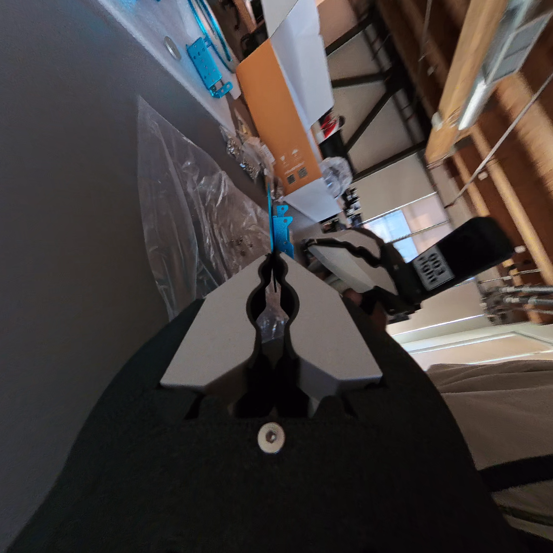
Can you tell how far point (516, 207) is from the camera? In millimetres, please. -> 3725 millimeters.
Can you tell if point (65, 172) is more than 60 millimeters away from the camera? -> Yep.
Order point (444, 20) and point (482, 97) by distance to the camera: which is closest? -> Point (482, 97).
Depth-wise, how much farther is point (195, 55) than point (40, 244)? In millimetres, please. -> 182 millimeters.
